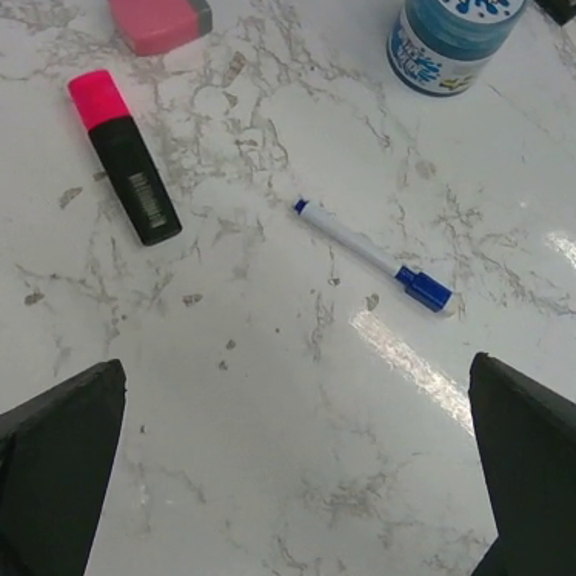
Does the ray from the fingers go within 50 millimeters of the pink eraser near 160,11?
No.
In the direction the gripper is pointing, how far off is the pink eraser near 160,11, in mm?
275 millimeters more.
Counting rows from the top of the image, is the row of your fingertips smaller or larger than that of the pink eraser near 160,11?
The row number is larger for the fingertips.
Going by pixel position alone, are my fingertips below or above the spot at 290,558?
The fingertips appear above the spot at 290,558 in the picture.
